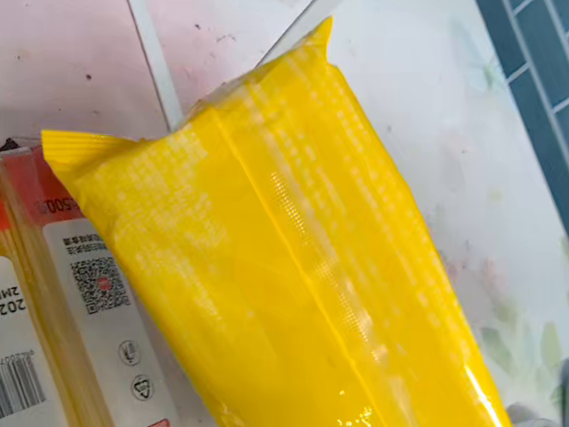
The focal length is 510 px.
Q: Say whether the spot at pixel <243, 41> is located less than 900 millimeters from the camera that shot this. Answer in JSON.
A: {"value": true}
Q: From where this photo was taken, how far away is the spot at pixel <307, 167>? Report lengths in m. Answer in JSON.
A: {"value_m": 0.132}
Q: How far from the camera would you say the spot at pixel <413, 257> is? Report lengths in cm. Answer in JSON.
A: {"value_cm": 12.8}
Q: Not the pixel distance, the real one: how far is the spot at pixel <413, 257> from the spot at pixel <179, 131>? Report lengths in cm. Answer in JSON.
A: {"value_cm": 6.7}
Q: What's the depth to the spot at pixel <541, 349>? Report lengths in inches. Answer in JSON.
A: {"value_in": 18.2}
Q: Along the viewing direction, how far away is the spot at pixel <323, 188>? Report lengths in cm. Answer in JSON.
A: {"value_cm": 13.1}
